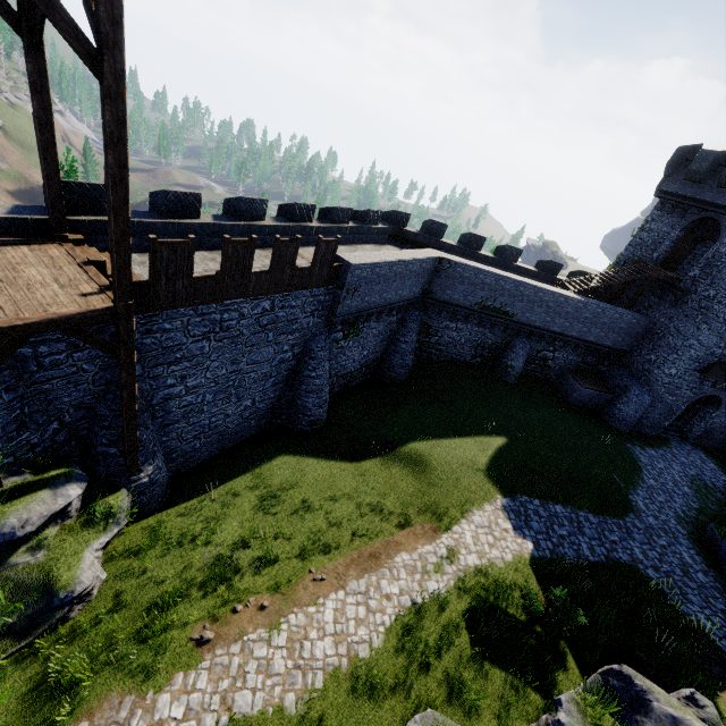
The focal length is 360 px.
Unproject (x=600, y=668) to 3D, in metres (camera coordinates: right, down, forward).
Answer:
(7.43, 9.56, 11.35)

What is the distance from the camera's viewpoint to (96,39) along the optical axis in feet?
19.2

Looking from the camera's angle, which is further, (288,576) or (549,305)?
(549,305)

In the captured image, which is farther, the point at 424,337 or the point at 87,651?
the point at 424,337

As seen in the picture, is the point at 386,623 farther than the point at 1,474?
Yes

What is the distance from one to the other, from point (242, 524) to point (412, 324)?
590 inches

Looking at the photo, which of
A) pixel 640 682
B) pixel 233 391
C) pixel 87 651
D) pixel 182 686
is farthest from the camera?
pixel 233 391

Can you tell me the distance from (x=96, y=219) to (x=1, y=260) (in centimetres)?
318

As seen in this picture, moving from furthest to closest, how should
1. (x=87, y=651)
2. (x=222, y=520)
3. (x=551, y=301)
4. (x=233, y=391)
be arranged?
(x=551, y=301), (x=233, y=391), (x=222, y=520), (x=87, y=651)

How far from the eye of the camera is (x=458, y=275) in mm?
21984

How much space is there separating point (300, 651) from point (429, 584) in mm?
4582

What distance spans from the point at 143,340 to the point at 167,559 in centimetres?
673

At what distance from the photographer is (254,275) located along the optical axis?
12305mm

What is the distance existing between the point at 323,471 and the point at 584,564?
35.6 ft

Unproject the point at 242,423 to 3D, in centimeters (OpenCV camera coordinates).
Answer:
(-560, 281, 1683)

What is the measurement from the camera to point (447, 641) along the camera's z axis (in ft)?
35.2

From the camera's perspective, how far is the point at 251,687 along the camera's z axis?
859 centimetres

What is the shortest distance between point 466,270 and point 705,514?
1907cm

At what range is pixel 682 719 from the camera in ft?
28.6

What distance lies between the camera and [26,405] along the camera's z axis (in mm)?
9039

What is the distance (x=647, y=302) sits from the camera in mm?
26094

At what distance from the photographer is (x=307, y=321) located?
635 inches

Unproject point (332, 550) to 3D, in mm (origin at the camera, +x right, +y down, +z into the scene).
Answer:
(-1069, 6675, 12906)
